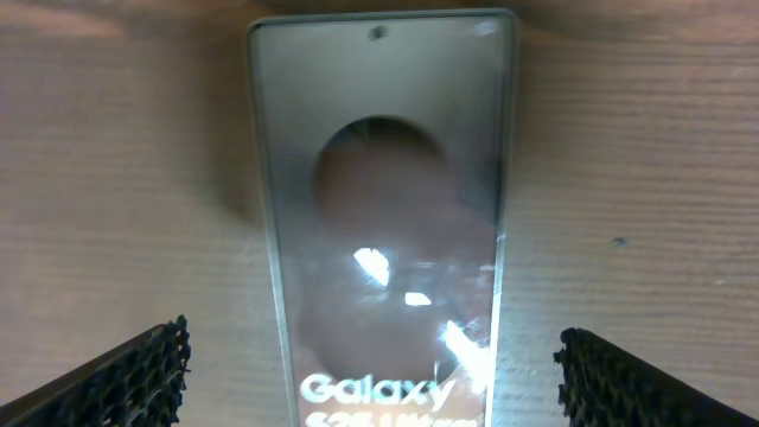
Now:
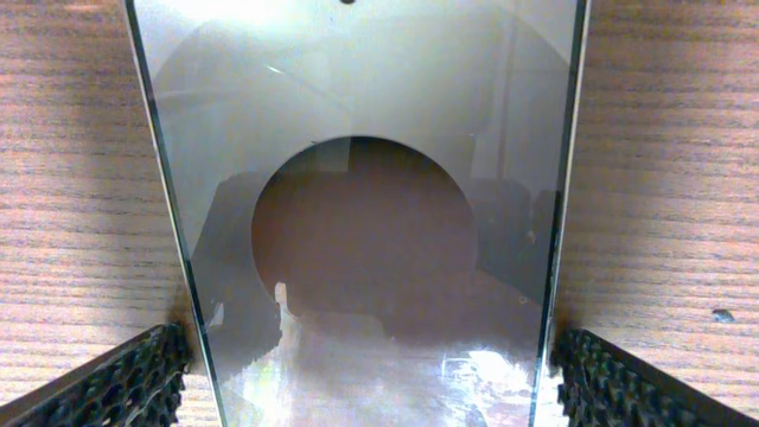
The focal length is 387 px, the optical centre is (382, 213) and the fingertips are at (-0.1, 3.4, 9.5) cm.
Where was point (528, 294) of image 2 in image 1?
[485, 219]
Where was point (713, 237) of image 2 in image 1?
[607, 188]
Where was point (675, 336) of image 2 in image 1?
[589, 258]
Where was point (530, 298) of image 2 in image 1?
[487, 221]
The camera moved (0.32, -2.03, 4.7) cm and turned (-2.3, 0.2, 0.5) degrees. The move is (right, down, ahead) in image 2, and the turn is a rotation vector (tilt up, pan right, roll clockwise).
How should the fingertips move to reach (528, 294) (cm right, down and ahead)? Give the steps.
Match in image 1: (485, 219)
Lens distortion: small
Without the rotation = (485, 219) rotated by (2.3, -0.2, -0.5) degrees = (484, 203)
Shift in y = 203 - 294 = -91 px
Pixels from centre = 203 - 213 = -10 px
Depth = (focal length * move down - pixels from centre * move ahead) / shift = (387 * (-2.03) - (-10) * 4.7) / (-91) = (-785.61 - (-47)) / (-91) = -738.61 / (-91) = 8.1 cm
Right of the camera = (x - centre x) * depth / focal length = (528 - 382) * 8.1 / 387 = 3.1 cm
Down from the camera = (y - centre y) * depth / focal length = (294 - 213) * 8.1 / 387 = 1.7 cm
Offset = (right, down, depth) - fingertips = (3.1, 1.7, 8.1) - (-0.1, 3.4, 9.5) = (3.2, -1.7, -1.4) cm
Between the fingers? no
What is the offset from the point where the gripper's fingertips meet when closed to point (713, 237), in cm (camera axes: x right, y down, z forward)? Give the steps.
Match in image 1: (607, 188)
Lens distortion: small
Without the rotation = (607, 188) rotated by (2.3, -0.2, -0.5) degrees = (606, 170)
Shift in x = 606 - 713 = -107 px
Pixels from centre = 606 - 382 = 224 px
Depth = (focal length * move right - pixels from centre * move ahead) / shift = (387 * 0.32 - 224 * 4.7) / (-107) = (123.84 - 1052.8) / (-107) = -928.96 / (-107) = 8.7 cm
Right of the camera = (x - centre x) * depth / focal length = (713 - 382) * 8.7 / 387 = 7.4 cm
Down from the camera = (y - centre y) * depth / focal length = (237 - 213) * 8.7 / 387 = 0.5 cm
Offset = (right, down, depth) - fingertips = (7.4, 0.5, 8.7) - (-0.1, 3.4, 9.5) = (7.5, -2.9, -0.8) cm
Between the fingers? no
